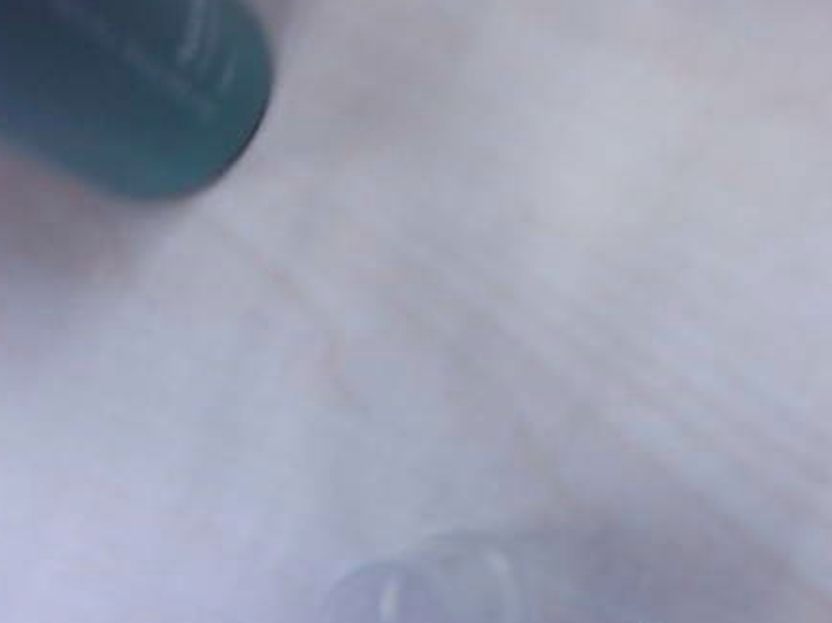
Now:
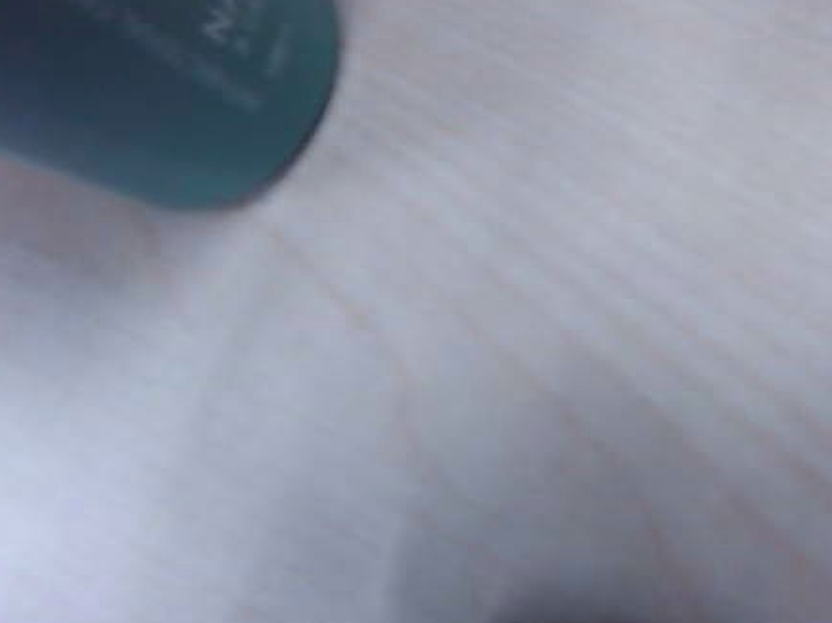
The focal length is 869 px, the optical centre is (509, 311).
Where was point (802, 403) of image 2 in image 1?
[627, 334]
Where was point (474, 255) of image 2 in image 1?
[382, 237]
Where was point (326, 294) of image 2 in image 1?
[262, 272]
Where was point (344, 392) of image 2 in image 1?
[278, 349]
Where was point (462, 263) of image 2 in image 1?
[373, 243]
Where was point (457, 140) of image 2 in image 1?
[367, 148]
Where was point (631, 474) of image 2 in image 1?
[506, 395]
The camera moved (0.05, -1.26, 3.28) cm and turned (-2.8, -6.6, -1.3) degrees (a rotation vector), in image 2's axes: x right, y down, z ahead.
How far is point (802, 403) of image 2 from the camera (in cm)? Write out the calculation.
In image 1: (627, 334)
Lens distortion: small
Corrected for the turn = (627, 334) rotated by (2.8, 6.6, 1.3) degrees = (731, 295)
Parallax in y = 295 - 403 = -108 px
Pixels from centre = 295 - 311 = -16 px
Depth = (focal length * move down - pixels from centre * move ahead) / parallax = (869 * (-1.26) - (-16) * 3.28) / (-108) = (-1094.94 - (-52.48)) / (-108) = -1042.46 / (-108) = 9.7 cm
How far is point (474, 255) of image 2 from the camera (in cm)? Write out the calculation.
In image 1: (382, 237)
Lens distortion: small
Corrected for the turn = (382, 237) rotated by (2.8, 6.6, 1.3) degrees = (485, 193)
Parallax in y = 193 - 255 = -62 px
Pixels from centre = 193 - 311 = -118 px
Depth = (focal length * move down - pixels from centre * move ahead) / parallax = (869 * (-1.26) - (-118) * 3.28) / (-62) = (-1094.94 - (-387.04)) / (-62) = -707.9 / (-62) = 11.4 cm
